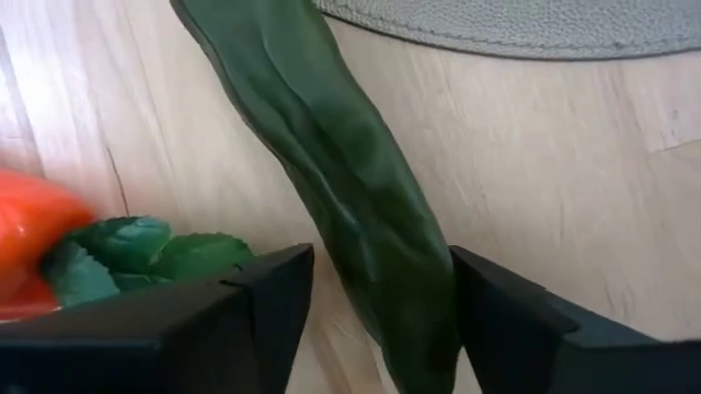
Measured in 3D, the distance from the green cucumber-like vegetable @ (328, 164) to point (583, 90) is 79 millimeters.
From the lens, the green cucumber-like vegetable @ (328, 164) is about 101 millimeters away.
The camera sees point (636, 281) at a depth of 104 millimeters.
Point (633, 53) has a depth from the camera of 102 millimeters.
